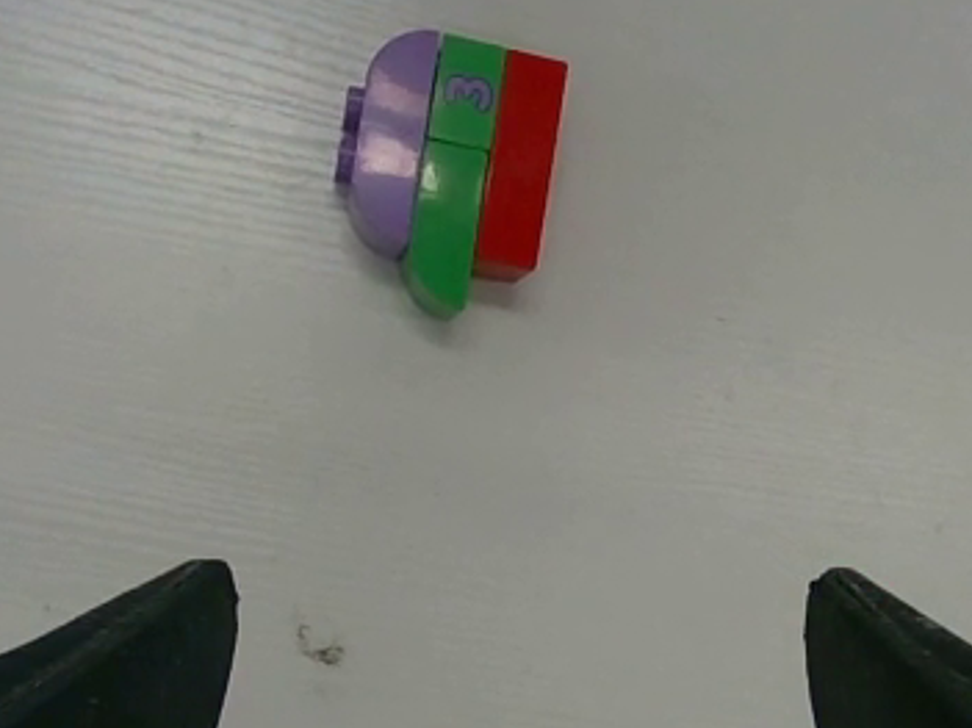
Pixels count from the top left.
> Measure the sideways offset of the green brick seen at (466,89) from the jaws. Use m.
left: 0.020
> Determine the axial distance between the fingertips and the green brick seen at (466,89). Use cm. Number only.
20.0
